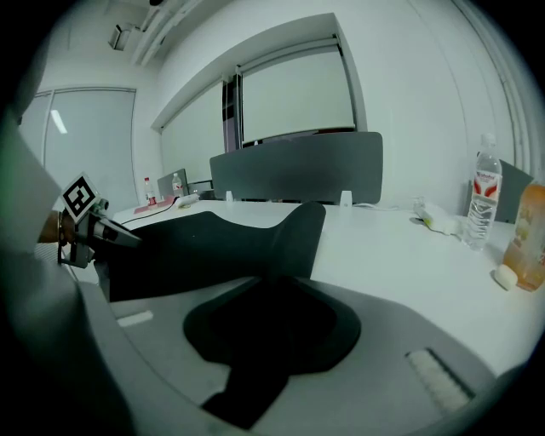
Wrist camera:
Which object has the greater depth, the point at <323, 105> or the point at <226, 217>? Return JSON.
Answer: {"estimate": "point at <323, 105>"}
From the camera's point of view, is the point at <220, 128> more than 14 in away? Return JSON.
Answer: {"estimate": true}
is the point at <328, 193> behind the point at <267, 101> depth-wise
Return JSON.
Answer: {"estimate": false}
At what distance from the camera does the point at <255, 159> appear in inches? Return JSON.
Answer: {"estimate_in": 20.2}
